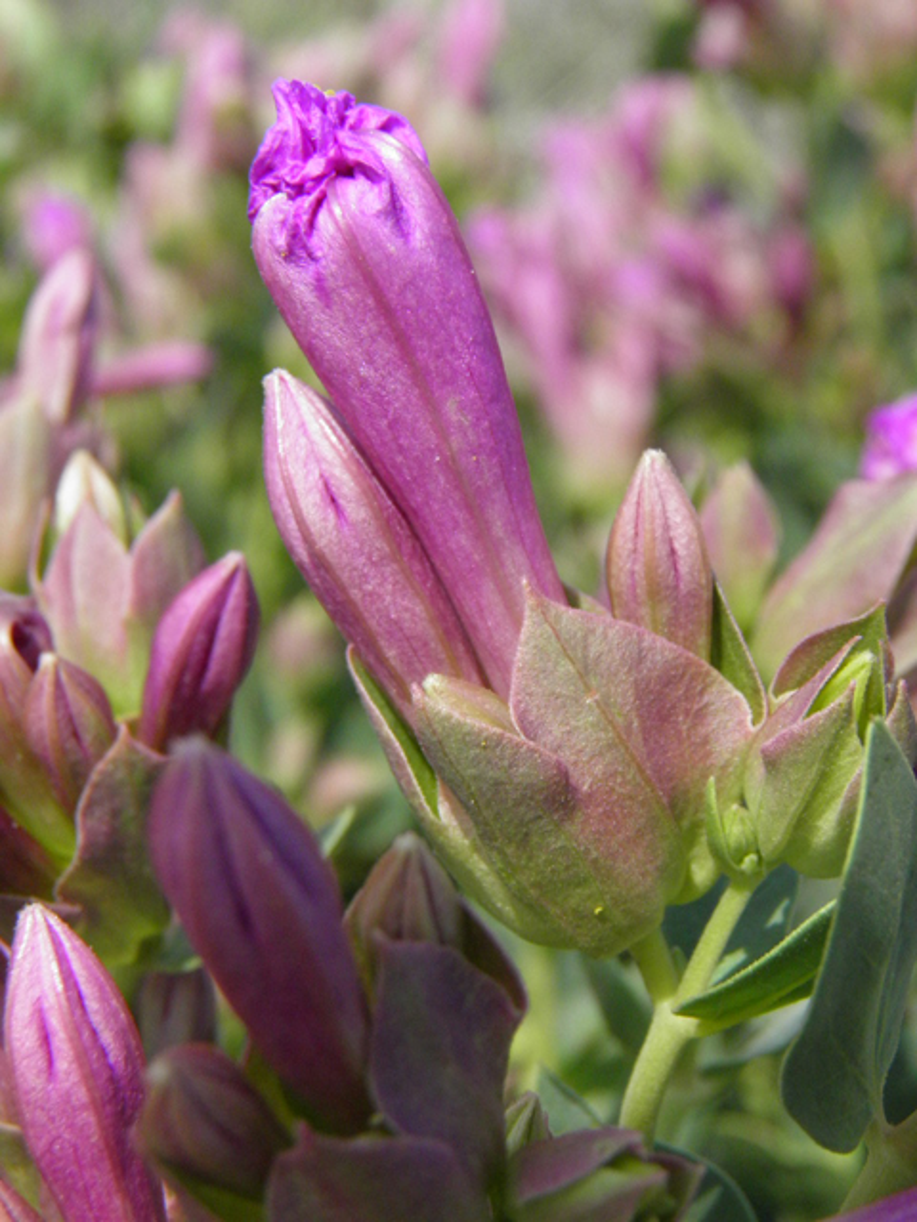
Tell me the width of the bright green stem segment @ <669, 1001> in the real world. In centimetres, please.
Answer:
0.4
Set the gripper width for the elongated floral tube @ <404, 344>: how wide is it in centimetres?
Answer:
1.1
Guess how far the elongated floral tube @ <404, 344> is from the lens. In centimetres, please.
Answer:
12.6
